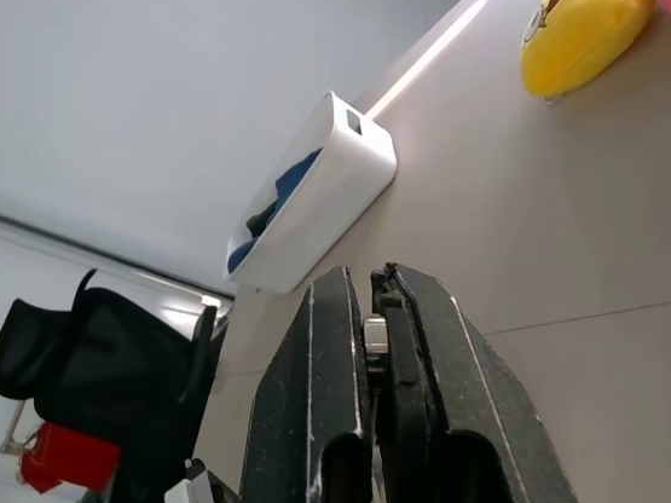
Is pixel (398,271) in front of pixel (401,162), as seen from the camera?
Yes
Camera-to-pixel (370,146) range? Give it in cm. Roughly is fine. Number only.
47
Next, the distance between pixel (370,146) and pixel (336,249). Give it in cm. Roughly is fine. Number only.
12
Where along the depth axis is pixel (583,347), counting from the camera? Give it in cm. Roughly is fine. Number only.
23
